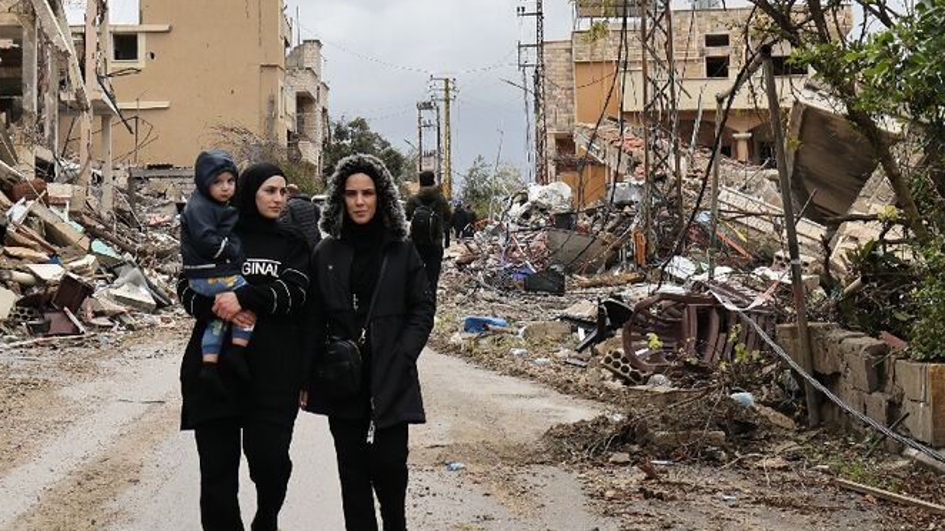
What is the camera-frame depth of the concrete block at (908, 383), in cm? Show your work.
Edge pixels: (910, 360), (910, 400)
Physical span across the view ≈ 23.5 cm
Span in the image = 400 - 360 = 40 px
Focal length ≈ 1340 px
Depth = focal length * physical span / span in the image = 1340 * 23.5 / 40 = 787.2 cm
